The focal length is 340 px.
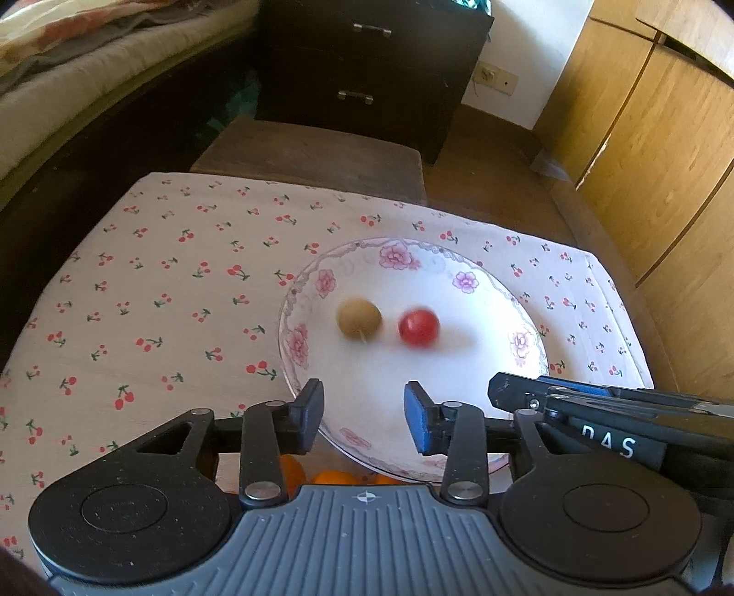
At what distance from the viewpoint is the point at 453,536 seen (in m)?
0.048

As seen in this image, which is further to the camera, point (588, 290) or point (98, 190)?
point (588, 290)

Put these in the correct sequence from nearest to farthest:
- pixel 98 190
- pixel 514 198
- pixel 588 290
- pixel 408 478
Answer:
pixel 408 478 → pixel 98 190 → pixel 588 290 → pixel 514 198

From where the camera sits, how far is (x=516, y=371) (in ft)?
0.749

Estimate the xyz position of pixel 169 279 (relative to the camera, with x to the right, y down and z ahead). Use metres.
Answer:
(-0.148, -0.023, 0.229)

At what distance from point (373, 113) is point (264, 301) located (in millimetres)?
772

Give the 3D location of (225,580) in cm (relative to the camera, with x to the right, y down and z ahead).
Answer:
(-2.1, 4.0, 3.6)

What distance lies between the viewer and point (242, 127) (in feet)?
1.305

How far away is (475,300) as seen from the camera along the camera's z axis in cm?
26.3

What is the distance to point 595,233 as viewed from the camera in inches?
31.84

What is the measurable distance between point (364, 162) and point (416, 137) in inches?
22.60

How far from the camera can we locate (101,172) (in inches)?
10.53

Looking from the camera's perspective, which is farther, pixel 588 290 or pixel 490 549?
pixel 588 290

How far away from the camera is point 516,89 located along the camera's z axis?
102.1 centimetres

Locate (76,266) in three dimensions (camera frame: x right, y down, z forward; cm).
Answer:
(-24.1, -3.7, 20.9)

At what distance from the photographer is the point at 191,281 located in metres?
0.234

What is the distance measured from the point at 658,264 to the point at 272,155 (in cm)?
82.0

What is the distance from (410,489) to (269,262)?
0.760 ft

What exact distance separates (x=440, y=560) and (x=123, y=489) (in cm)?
6.2

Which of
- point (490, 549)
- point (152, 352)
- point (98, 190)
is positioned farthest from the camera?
point (98, 190)

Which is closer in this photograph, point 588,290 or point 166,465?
point 166,465

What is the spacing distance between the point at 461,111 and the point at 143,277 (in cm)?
125.0

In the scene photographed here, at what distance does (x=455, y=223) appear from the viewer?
337 mm
